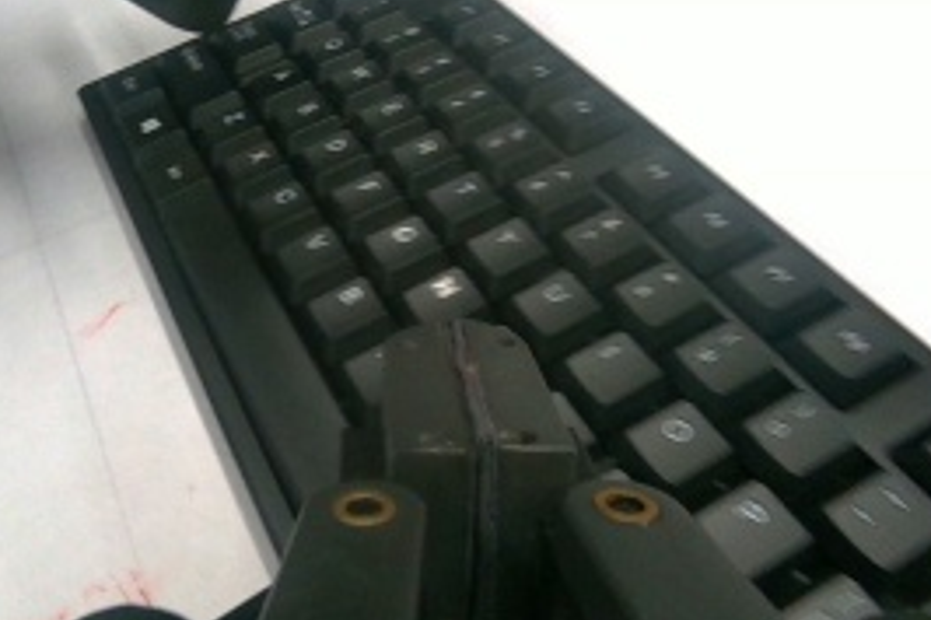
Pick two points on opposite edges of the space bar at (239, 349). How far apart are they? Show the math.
Real size ≈ 2.1 cm
Endpoints: (204, 369), (287, 324)
Size in the image = √((287 − 204)² + (369 − 324)²) = 94 px
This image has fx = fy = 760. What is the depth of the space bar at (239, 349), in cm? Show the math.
Depth = focal length × real size ÷ size in the image = 760 × 2.1 ÷ 94 = 17.0 cm
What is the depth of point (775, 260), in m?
0.156
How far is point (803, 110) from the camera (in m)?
0.214
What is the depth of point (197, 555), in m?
0.158
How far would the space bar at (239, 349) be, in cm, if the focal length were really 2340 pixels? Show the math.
Depth = focal length × real size ÷ size in the image = 2340 × 2.1 ÷ 94 = 52.3 cm
